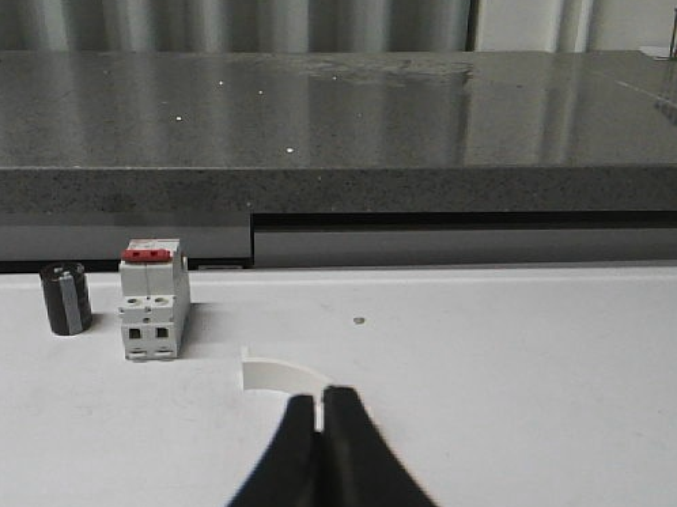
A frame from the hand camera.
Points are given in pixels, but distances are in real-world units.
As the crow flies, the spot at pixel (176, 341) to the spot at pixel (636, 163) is 0.382 m.
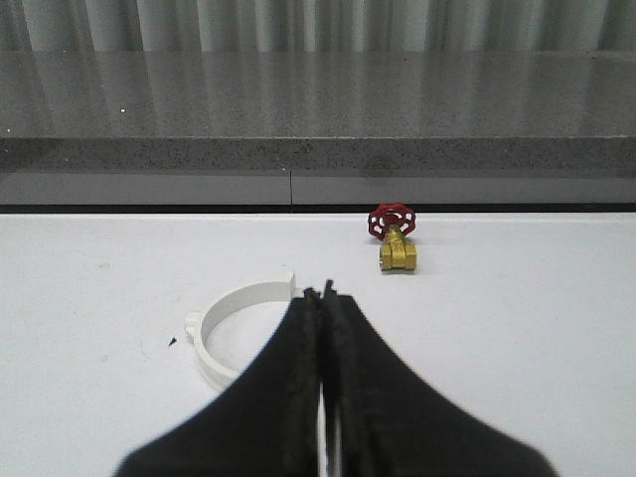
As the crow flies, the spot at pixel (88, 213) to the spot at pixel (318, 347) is 0.584 m.
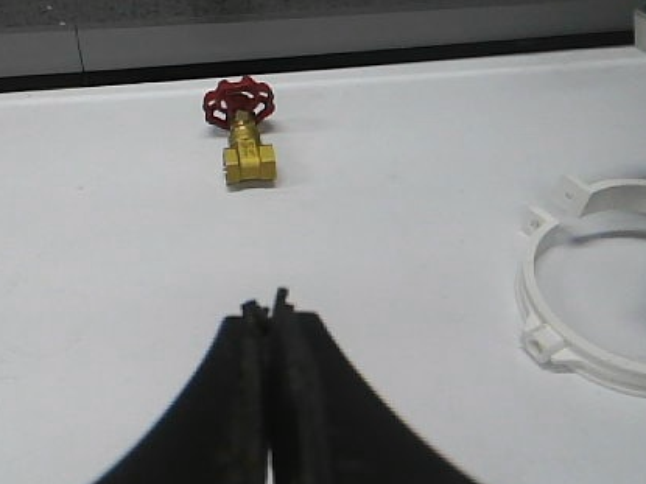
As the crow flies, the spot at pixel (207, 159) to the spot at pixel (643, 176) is 0.300 m.
